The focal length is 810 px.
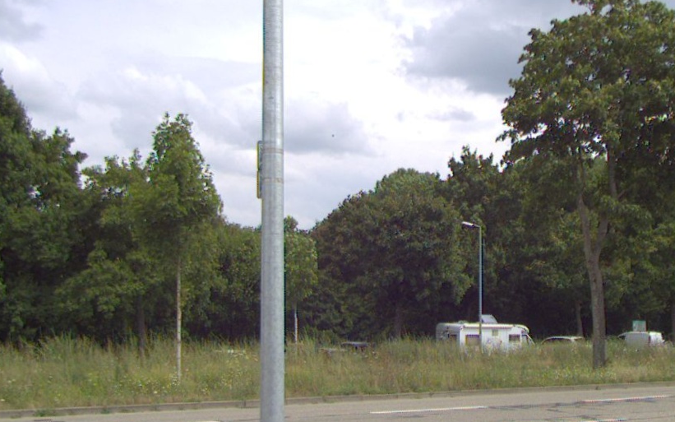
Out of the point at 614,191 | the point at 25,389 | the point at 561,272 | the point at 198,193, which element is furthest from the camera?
the point at 561,272

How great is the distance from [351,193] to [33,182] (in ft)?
55.8

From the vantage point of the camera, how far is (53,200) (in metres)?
37.9

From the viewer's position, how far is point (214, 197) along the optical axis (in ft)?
61.3

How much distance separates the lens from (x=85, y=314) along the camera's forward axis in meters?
38.3

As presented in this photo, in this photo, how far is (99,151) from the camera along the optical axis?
36937 mm

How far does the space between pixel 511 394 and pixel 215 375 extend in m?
6.97

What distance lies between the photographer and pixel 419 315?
177ft

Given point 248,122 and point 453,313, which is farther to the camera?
point 453,313

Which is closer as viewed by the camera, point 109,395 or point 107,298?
point 109,395

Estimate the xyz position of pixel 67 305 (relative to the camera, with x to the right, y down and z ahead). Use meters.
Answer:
(-11.74, 3.98, 35.26)

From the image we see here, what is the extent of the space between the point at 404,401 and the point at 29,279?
1012 inches

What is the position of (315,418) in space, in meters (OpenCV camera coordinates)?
(-0.37, 3.32, 13.25)

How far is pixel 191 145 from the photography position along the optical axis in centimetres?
1928

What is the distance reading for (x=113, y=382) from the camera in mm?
18019

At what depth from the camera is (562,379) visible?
73.6ft

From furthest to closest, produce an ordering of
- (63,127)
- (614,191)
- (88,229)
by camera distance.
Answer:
(63,127) → (88,229) → (614,191)

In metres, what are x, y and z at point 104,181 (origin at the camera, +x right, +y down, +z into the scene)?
(-10.41, -1.19, 36.77)

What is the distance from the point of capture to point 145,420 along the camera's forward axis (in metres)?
13.1

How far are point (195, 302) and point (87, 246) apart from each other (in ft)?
20.3

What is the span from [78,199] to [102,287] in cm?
536

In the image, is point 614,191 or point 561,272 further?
point 561,272

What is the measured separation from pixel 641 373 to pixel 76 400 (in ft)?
55.0
